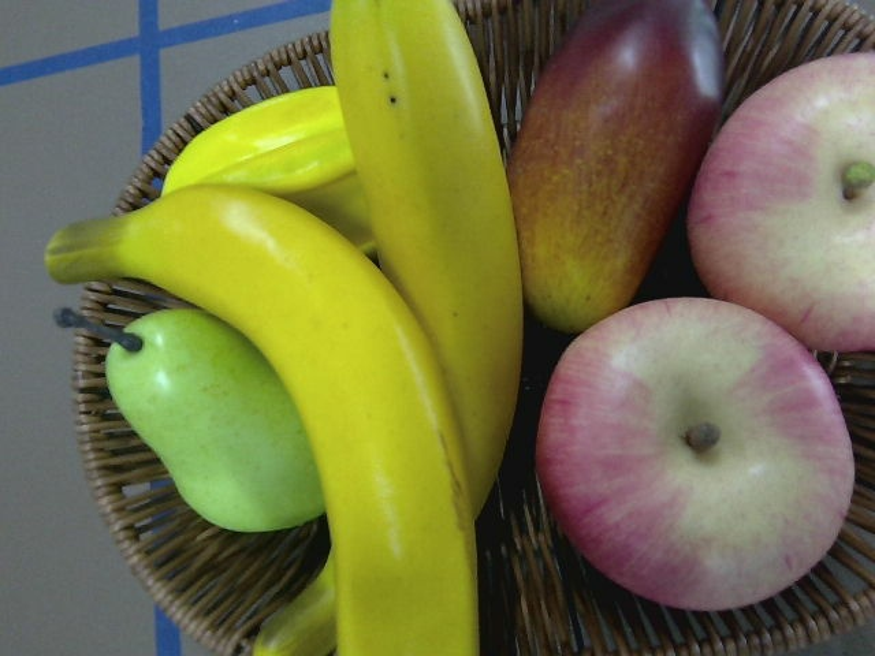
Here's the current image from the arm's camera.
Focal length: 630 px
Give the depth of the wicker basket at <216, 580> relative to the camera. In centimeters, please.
The depth is 20.7 centimeters.

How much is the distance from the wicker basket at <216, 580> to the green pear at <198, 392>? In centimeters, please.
Close to 7.6 centimeters.

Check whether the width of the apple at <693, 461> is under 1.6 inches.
no

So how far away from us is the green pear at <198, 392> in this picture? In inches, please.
About 6.6 inches from the camera.

